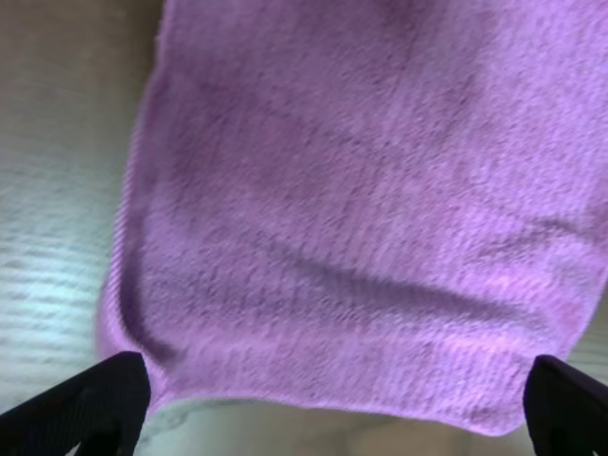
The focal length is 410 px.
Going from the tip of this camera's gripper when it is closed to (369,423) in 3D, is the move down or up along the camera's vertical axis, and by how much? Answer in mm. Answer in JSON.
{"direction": "down", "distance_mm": 88}

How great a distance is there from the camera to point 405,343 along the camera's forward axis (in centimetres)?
24.4

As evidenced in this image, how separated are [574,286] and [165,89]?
0.282 meters

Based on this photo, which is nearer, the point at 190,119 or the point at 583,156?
the point at 190,119

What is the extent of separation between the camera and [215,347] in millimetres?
211

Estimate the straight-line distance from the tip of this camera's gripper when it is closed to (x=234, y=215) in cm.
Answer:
11.4

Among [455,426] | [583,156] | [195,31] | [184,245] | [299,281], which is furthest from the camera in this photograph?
[455,426]

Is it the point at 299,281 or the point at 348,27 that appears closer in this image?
the point at 348,27

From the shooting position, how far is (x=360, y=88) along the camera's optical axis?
7.70 inches

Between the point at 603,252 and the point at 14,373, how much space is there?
34.9 cm

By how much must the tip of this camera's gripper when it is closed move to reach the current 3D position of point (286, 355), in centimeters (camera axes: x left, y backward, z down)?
(1.5, -12.9, 3.5)

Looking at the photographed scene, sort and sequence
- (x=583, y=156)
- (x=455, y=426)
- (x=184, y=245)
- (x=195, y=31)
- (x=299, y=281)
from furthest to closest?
(x=455, y=426) → (x=583, y=156) → (x=299, y=281) → (x=184, y=245) → (x=195, y=31)

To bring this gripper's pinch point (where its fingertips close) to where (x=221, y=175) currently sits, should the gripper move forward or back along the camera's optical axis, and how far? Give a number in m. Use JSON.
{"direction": "forward", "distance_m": 0.094}

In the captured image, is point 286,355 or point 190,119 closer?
point 190,119

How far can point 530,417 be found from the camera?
90 millimetres

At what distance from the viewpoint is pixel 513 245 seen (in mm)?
247

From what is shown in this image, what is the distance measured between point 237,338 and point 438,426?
6.21 inches

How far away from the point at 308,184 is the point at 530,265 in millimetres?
160

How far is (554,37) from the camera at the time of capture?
216mm

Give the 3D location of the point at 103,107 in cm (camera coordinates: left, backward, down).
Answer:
(8.0, -17.0, -4.8)

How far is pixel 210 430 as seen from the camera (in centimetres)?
22.3

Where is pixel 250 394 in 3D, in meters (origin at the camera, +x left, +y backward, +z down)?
(0.029, -0.223, 0.090)

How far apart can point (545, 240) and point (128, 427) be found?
254 millimetres

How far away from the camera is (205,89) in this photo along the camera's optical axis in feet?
0.583

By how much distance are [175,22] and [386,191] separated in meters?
0.123

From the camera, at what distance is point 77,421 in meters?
0.074

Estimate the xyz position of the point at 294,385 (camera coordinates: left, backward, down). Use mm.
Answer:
(5, -230, 88)
